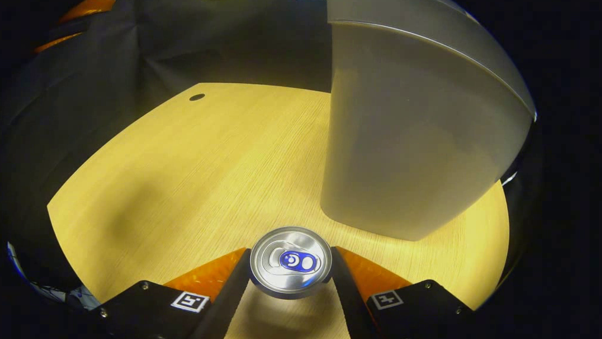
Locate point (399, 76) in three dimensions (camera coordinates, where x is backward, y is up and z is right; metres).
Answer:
(-0.082, 0.057, 0.055)

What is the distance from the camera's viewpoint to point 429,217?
0.526 ft

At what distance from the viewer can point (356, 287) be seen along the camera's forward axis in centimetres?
8.6

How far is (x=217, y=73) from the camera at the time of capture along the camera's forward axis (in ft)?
1.80

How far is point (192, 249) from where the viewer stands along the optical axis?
19.6cm

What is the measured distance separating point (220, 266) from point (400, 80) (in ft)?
0.57

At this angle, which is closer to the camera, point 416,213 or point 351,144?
point 351,144

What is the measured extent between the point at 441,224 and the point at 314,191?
179 millimetres

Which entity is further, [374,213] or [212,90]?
[212,90]

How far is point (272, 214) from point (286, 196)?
1.41 inches

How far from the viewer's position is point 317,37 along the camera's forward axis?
378 mm

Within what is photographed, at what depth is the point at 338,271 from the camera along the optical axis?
0.383 feet

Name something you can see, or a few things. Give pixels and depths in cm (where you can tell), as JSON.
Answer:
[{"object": "light wooden table", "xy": [201, 179], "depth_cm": 27.8}, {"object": "pop can", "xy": [290, 262]}]

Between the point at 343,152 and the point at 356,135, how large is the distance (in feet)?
0.08

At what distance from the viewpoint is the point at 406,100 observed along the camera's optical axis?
9.2cm

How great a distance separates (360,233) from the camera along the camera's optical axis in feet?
0.73

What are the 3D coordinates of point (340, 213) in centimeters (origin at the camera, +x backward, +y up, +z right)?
(-21.4, -5.8, 4.7)

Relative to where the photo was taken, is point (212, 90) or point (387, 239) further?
point (212, 90)
